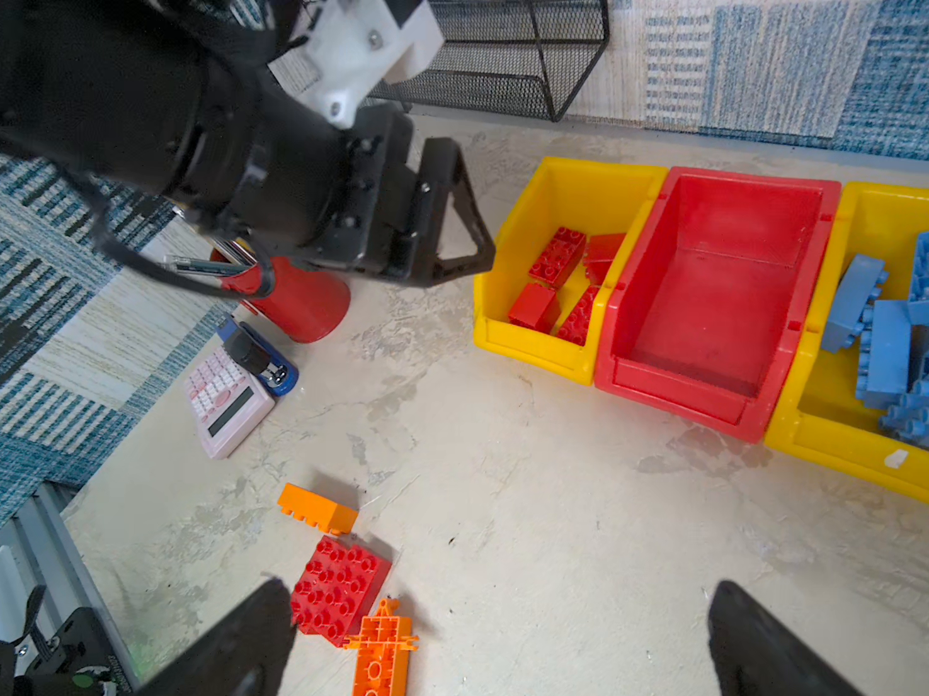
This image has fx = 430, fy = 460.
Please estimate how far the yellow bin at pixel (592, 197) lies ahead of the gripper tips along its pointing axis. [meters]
0.380
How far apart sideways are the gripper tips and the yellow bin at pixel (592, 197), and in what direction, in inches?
3.4 to the right
